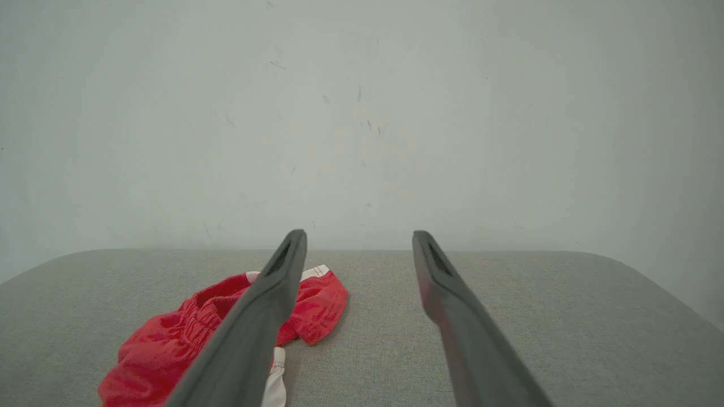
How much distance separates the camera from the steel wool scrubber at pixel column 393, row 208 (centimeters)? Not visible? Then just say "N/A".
N/A

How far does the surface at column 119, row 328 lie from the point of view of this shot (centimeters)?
32cm from the camera.

